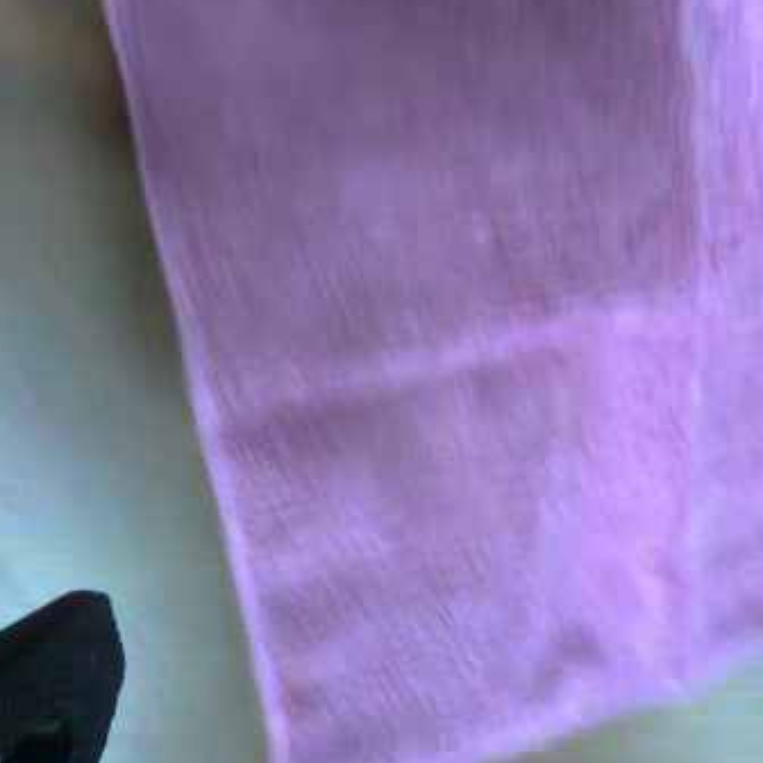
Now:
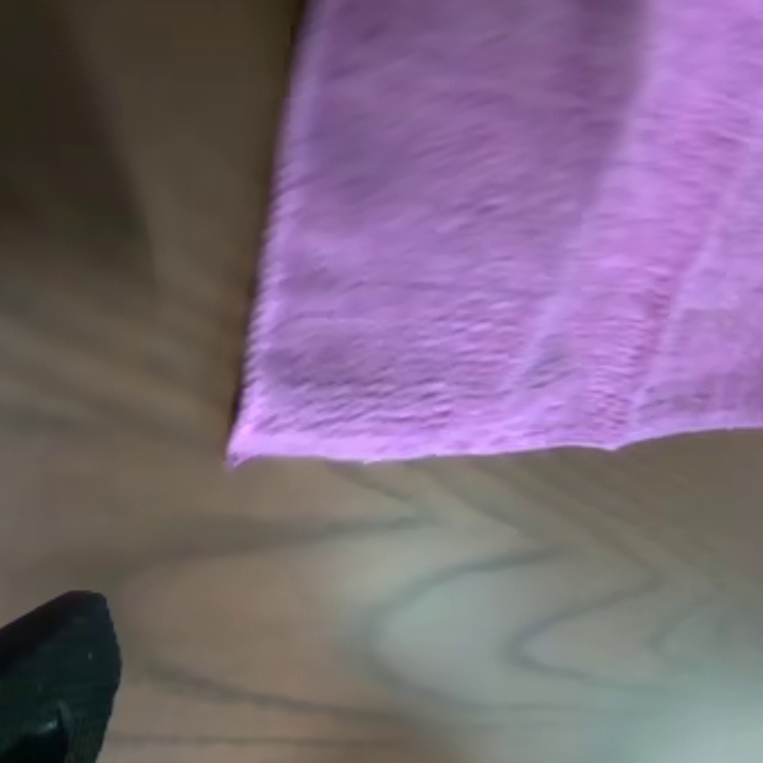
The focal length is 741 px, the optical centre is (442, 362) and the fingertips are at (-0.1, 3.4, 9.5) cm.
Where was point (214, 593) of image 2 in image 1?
out of view
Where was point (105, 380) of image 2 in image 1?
out of view
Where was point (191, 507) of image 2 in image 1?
out of view
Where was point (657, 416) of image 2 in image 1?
[733, 646]
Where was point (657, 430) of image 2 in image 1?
[739, 658]
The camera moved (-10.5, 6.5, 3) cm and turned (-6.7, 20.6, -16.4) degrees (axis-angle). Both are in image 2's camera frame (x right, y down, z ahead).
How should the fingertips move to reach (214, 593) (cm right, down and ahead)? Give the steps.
Same point in image 1: out of view, so can't triangulate
Depth ≈ 18.7 cm
Right of the camera = (x - centre x) · depth / focal length = (214 - 442) · 18.7 / 741 = -5.8 cm
Down from the camera = (y - centre y) · depth / focal length = (593 - 362) · 18.7 / 741 = 5.8 cm
From the fingertips = (right, down, depth) - fingertips = (-5.8, 5.8, 18.7) - (-0.1, 3.4, 9.5) = (-5.7, 2.4, 9.2) cm
Would the fingertips close on that exact spot? no
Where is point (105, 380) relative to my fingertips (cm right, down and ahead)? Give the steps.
Same point in image 1: out of view, so can't triangulate
Depth ≈ 14.1 cm
Right of the camera = (x - centre x) · depth / focal length = (105 - 442) · 14.1 / 741 = -6.4 cm
Down from the camera = (y - centre y) · depth / focal length = (380 - 362) · 14.1 / 741 = 0.3 cm
From the fingertips = (right, down, depth) - fingertips = (-6.4, 0.3, 14.1) - (-0.1, 3.4, 9.5) = (-6.3, -3.1, 4.6) cm
Would the fingertips close on that exact spot? no
